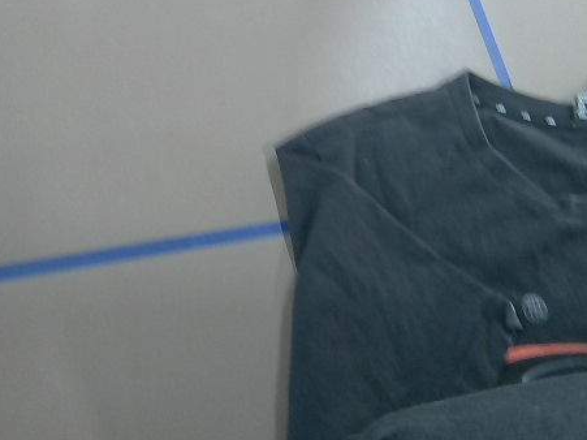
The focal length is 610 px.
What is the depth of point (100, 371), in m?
0.360
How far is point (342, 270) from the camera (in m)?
0.400
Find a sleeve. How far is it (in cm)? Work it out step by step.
Position in the image: (397, 331)
Opposite edges: (295, 301), (499, 295)
Size in pixels = sqrt((499 - 295)^2 + (301 - 295)^2) = 204 px
Physical size: about 13.7 cm
Depth = focal length * physical size / size in pixels = 610 * 13.7 / 204 = 41.0 cm
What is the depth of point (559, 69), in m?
0.499
